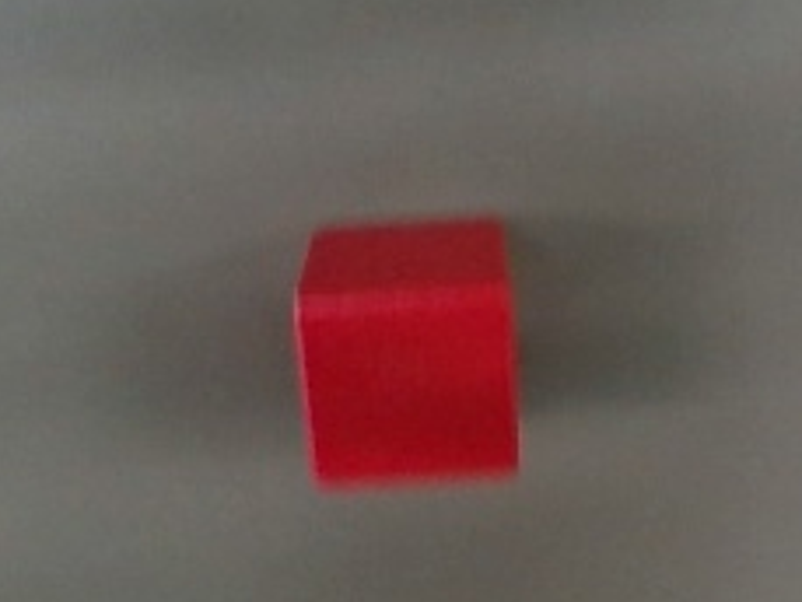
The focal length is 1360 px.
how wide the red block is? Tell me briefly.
I'd estimate 4.7 centimeters.
